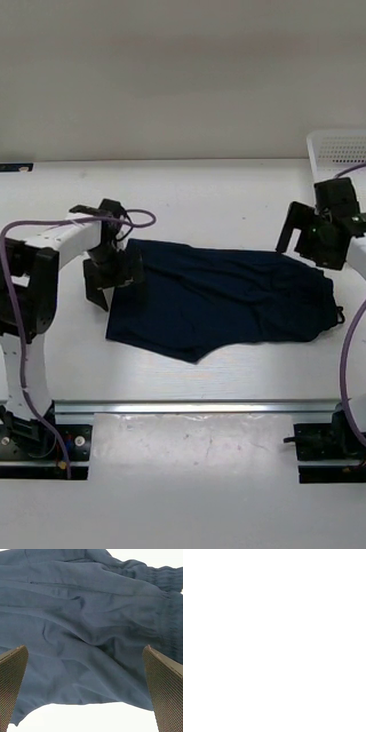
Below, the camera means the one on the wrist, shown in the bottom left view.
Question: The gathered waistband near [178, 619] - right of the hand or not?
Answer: yes

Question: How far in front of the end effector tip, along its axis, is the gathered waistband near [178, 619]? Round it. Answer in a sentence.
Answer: The gathered waistband near [178, 619] is 5 centimetres ahead.

